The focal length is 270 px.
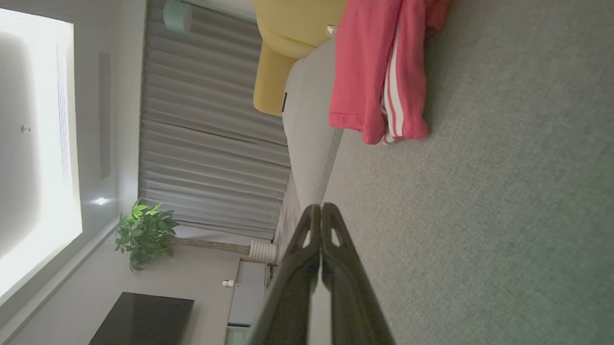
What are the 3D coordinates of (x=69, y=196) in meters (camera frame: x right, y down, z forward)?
(-2.587, 0.264, 2.965)

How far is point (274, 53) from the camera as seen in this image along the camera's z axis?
8.907ft

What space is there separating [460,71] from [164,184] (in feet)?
14.581

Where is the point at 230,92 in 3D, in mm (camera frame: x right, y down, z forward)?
(-1009, -1051, 3700)

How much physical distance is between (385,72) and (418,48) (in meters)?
0.031

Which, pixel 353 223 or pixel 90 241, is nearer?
pixel 353 223

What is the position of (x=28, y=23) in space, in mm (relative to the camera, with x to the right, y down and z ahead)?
(-2234, -1195, 2197)

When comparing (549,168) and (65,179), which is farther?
(65,179)

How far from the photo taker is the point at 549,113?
0.118 m

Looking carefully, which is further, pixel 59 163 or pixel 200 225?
pixel 200 225

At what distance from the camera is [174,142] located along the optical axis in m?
3.858

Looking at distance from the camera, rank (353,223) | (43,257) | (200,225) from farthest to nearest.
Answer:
(200,225)
(43,257)
(353,223)

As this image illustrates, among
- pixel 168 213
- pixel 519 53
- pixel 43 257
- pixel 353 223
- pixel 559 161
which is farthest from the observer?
pixel 168 213

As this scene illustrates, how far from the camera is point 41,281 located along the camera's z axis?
2629 millimetres

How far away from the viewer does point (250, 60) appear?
11.802ft

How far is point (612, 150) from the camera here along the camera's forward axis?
9.4 cm

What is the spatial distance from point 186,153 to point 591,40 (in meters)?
4.226

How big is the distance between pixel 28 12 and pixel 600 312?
3.295 metres

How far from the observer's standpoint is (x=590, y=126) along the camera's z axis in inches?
4.02

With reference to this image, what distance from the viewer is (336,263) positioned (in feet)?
0.236

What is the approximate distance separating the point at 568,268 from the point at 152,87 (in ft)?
13.933

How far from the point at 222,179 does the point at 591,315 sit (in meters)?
4.210

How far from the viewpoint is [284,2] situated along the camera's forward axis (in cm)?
80.8
